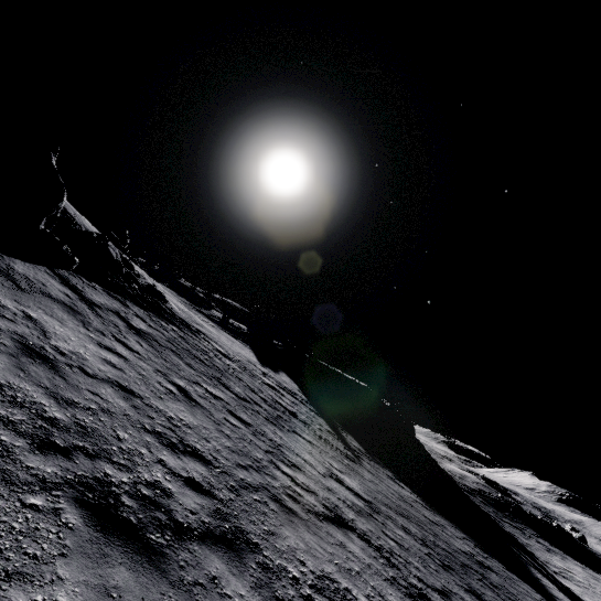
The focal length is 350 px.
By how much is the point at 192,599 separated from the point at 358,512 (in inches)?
290

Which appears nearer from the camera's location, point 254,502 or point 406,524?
point 254,502

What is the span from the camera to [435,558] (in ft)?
35.4

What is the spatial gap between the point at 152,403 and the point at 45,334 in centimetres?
274

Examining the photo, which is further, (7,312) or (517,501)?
(517,501)

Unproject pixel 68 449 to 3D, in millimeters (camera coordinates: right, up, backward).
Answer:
(-3158, -2040, -5089)

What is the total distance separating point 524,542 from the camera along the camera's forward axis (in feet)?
98.4

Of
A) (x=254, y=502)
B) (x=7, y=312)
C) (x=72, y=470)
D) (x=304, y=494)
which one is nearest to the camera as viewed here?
(x=72, y=470)

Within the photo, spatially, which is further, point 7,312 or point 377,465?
point 377,465

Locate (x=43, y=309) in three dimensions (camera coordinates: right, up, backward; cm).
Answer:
(-652, -22, -935)

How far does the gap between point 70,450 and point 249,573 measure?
299 cm

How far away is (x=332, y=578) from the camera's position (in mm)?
6213

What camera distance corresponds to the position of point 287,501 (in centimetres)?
792

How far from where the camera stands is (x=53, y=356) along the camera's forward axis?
7.32 metres

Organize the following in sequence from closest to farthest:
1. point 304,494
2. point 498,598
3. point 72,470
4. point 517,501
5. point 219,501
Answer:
1. point 72,470
2. point 219,501
3. point 304,494
4. point 498,598
5. point 517,501

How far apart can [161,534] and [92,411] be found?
8.72 feet

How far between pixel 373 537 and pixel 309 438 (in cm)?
594

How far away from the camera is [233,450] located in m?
8.64

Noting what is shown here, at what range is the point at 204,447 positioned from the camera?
782cm

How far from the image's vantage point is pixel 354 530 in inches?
345

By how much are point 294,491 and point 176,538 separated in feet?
14.6

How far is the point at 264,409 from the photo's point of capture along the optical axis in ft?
47.5

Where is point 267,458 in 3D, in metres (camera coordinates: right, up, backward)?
(-0.85, -4.20, -9.61)
